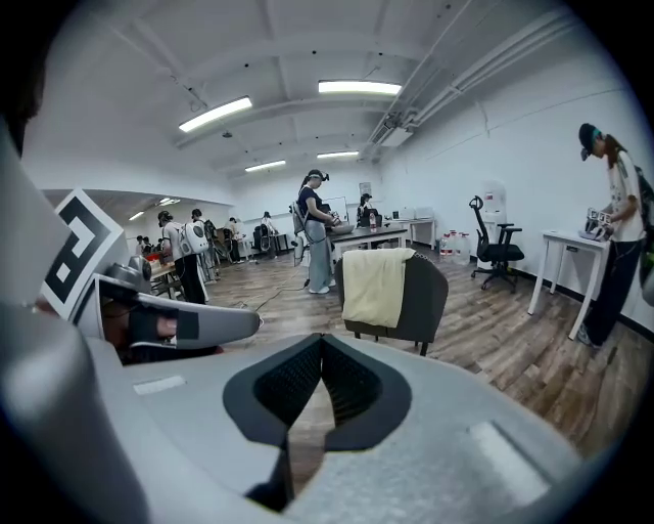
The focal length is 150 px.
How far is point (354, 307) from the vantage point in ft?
1.526

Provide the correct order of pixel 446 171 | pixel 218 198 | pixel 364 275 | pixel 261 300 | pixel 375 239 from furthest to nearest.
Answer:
pixel 218 198 > pixel 446 171 > pixel 261 300 > pixel 375 239 > pixel 364 275

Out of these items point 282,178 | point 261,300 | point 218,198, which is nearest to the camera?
point 261,300

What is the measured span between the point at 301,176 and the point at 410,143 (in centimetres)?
345.6

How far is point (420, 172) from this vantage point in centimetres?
307.7

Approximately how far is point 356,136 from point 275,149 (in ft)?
7.960

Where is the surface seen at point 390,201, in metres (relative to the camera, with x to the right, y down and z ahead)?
(2.211, -1.939, 4.816)

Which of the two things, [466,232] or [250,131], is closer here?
[466,232]

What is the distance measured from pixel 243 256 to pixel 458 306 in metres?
5.846

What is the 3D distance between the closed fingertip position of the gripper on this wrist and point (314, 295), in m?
1.917

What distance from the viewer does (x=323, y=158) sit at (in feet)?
15.706

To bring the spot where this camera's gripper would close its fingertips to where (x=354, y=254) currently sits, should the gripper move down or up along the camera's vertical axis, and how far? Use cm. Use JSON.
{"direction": "up", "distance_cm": 6.6}

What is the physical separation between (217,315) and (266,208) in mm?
5564

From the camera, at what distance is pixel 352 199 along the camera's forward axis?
5.200 meters

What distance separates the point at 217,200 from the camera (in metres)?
4.087

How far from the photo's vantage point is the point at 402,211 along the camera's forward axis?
2883mm

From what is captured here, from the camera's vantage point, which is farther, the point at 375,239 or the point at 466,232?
the point at 466,232

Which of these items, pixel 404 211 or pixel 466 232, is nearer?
pixel 466 232

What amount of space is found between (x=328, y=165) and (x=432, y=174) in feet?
11.215

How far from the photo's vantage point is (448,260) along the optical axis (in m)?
2.246

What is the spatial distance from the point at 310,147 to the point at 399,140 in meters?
2.548

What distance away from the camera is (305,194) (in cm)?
159.8

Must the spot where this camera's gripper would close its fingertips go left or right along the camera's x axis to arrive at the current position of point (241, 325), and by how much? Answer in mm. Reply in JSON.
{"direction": "left", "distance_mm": 58}

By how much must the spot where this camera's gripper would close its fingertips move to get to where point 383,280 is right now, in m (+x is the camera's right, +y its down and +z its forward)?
(0.171, 0.010, 0.310)

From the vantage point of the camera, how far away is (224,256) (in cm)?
499.5

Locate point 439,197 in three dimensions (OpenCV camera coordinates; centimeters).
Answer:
(238.0, -127.8, 265.9)

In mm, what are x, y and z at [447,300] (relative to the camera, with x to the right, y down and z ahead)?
(1247, 429, 1317)
